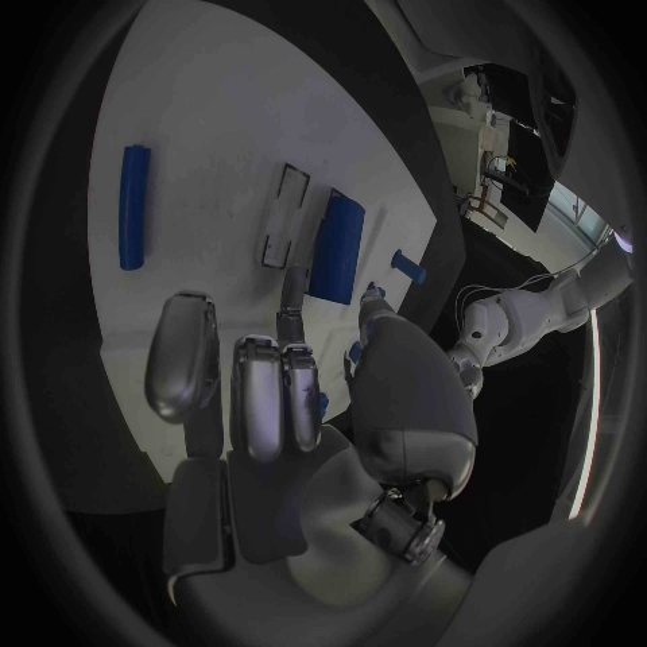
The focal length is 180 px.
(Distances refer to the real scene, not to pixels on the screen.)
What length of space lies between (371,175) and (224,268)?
14.1 cm

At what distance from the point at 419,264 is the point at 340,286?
0.23 metres

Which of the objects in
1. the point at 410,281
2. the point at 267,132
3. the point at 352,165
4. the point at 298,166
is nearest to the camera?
the point at 267,132

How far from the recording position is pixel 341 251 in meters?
0.12

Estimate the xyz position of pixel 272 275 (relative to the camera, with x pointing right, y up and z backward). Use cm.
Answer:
(-3.7, 3.0, -13.9)

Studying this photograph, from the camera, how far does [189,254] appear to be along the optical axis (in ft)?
0.31

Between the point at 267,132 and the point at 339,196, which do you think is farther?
the point at 339,196

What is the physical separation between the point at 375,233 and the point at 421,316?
0.33m

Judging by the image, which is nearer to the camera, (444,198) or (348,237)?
(348,237)

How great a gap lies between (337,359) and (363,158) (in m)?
0.20

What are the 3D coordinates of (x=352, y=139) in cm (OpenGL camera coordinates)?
(2.7, 11.8, -11.6)

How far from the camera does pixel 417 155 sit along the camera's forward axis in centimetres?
16.0

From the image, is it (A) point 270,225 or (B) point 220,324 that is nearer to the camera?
(A) point 270,225

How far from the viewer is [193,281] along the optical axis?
0.338ft

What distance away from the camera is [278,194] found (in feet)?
0.33

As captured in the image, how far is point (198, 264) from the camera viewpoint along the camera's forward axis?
0.10 m

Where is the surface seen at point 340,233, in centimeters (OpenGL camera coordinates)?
(1.5, 4.9, -11.8)

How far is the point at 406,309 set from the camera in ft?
1.12

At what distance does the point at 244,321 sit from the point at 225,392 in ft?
0.20

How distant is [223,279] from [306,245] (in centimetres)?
6.3

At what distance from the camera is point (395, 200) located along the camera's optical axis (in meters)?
0.17

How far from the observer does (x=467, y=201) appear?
4.223 ft

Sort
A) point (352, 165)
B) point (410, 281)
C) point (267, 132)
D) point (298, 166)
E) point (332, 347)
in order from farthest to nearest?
point (410, 281)
point (332, 347)
point (352, 165)
point (298, 166)
point (267, 132)
